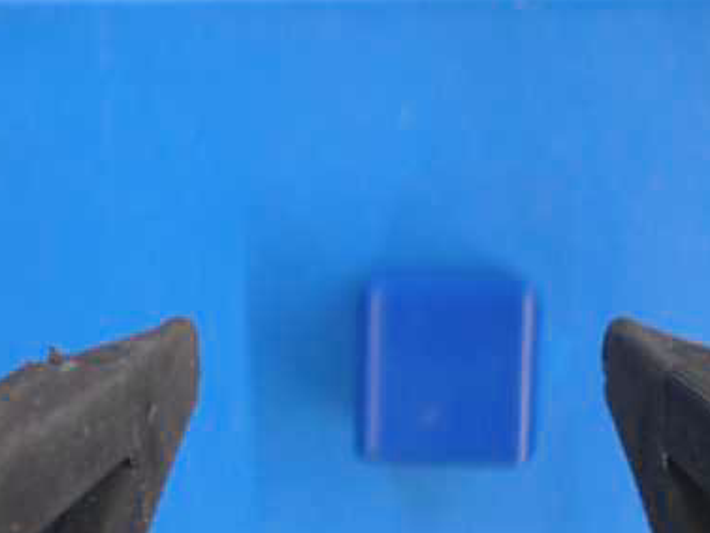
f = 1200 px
- range pixel x=306, y=78 to the blue block at x=449, y=368: 83 mm
- range pixel x=32, y=311 to pixel x=209, y=219: 51 mm
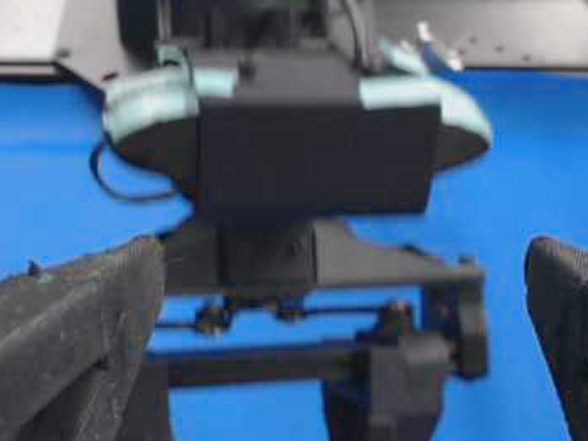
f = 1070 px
- range pixel x=400, y=275 to pixel x=154, y=440: 87 mm
- range pixel x=449, y=421 to pixel x=437, y=234: 126 mm
